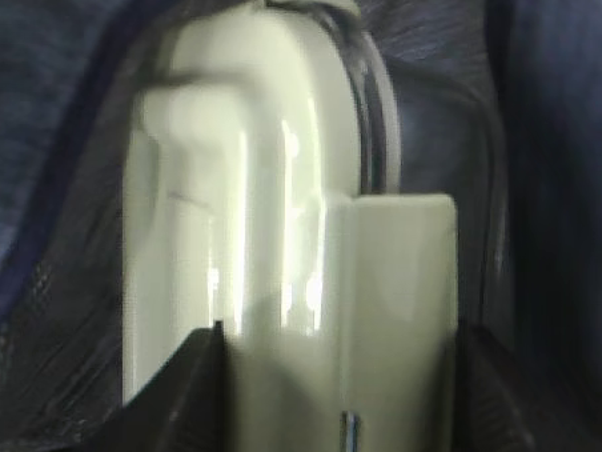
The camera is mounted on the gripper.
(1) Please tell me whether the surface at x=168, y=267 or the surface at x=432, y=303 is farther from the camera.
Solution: surface at x=168, y=267
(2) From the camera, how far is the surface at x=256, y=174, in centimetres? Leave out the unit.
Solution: 10.1
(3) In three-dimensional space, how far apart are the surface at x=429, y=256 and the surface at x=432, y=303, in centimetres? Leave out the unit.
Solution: 0.7
